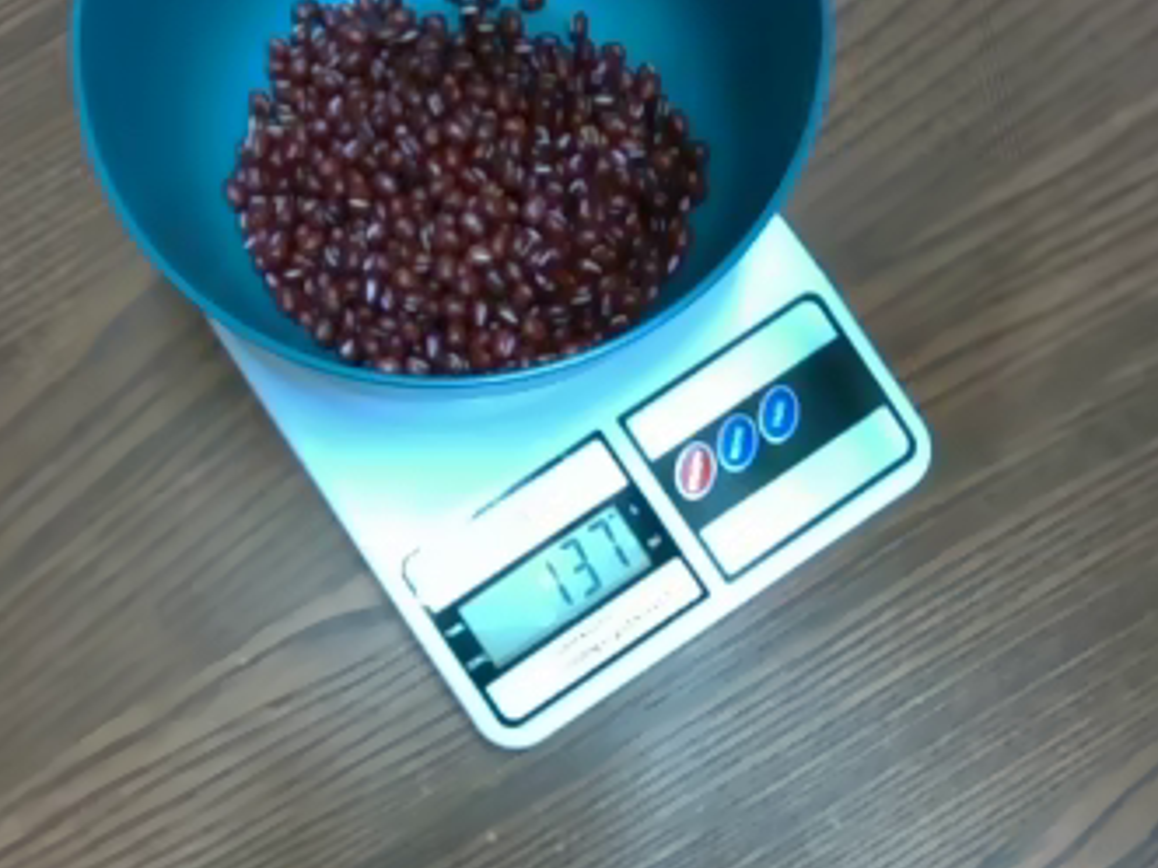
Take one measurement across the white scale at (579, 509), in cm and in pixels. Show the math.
True span ≈ 15.0 cm
Edge pixels: (360, 548), (803, 253)
Span in pixels = √((803 − 360)² + (548 − 253)²) = 532 px
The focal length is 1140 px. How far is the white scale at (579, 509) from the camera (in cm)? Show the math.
Distance = focal length × true span ÷ span in pixels = 1140 × 15.0 ÷ 532 = 32.1 cm
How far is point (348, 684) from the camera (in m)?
0.329
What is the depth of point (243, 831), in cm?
32.4
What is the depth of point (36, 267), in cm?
34.8
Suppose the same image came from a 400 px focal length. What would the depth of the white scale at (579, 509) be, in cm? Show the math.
Distance = focal length × true span ÷ span in pixels = 400 × 15.0 ÷ 532 = 11.3 cm
